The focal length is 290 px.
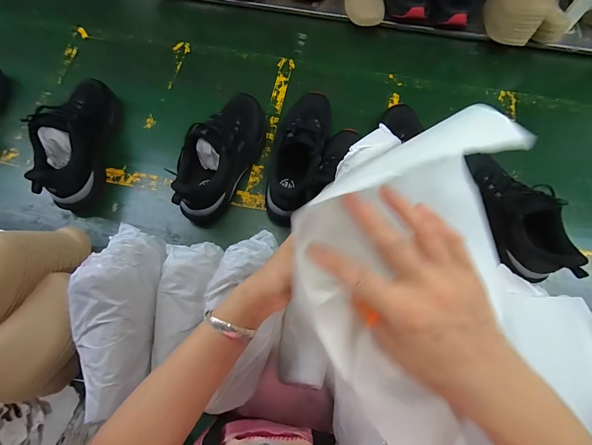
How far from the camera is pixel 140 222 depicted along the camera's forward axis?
2.085 feet

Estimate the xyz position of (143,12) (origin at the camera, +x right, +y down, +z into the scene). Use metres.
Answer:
(-0.459, -0.630, 0.872)

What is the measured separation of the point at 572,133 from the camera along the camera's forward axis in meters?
0.74

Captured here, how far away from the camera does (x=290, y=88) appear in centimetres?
77.0

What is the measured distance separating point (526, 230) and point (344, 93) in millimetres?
524

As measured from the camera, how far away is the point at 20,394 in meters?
0.45

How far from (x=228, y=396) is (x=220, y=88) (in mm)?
711

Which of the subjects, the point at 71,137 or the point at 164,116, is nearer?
the point at 71,137

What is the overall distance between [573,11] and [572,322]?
0.84 m

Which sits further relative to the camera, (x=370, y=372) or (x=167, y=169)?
(x=167, y=169)

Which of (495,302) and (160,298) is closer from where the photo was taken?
(160,298)

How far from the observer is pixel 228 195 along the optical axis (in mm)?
635

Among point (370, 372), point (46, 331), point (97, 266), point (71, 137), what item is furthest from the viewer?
point (71, 137)

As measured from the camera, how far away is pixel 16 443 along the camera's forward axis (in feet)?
1.76

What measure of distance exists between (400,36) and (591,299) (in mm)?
793

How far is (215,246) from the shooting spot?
547 mm

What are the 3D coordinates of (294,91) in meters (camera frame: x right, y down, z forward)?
(-0.004, -0.347, 0.769)

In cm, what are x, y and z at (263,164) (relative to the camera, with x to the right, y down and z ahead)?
(-7.8, -13.9, 69.9)

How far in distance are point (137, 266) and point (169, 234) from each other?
0.20 m

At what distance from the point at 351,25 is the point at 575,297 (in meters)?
0.87

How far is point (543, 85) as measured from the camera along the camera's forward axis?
92.6 cm

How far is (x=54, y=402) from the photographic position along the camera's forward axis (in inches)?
23.08

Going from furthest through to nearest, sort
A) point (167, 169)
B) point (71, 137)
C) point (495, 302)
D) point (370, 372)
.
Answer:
point (167, 169) → point (71, 137) → point (495, 302) → point (370, 372)
